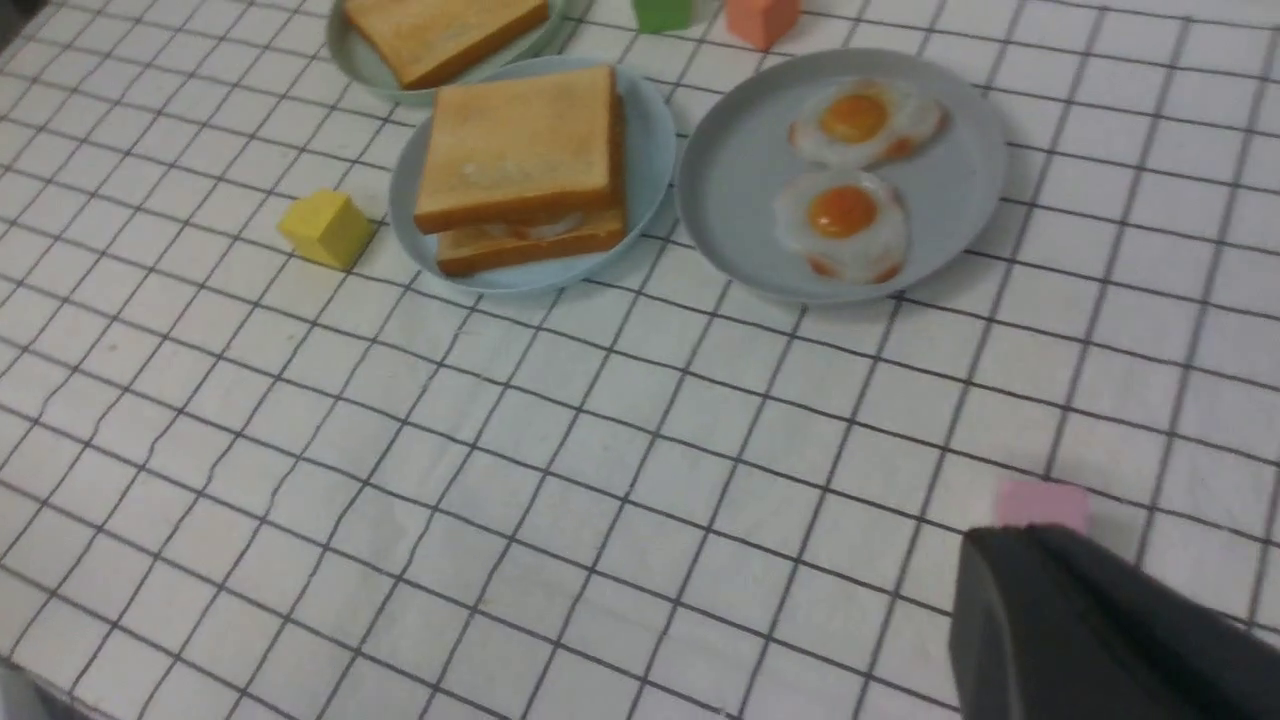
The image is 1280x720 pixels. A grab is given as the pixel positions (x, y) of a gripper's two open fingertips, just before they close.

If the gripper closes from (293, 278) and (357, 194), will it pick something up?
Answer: Yes

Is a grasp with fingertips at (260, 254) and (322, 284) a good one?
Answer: No

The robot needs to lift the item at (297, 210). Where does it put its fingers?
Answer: [[313, 283], [366, 198]]

